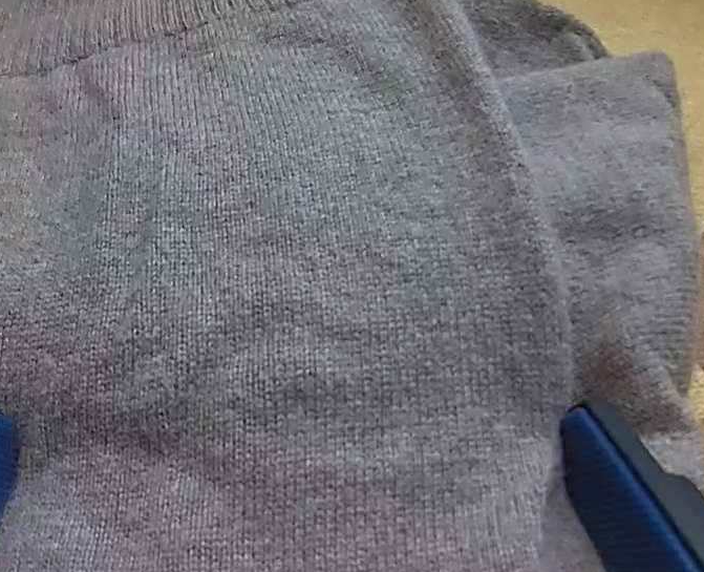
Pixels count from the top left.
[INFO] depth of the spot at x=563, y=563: 9.3 centimetres
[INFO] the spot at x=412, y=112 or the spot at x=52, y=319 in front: the spot at x=52, y=319
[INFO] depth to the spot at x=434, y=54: 14.1 centimetres
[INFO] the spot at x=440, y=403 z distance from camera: 10.6 centimetres
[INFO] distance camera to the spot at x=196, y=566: 9.1 centimetres
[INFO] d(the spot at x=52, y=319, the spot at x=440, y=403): 6.9 centimetres
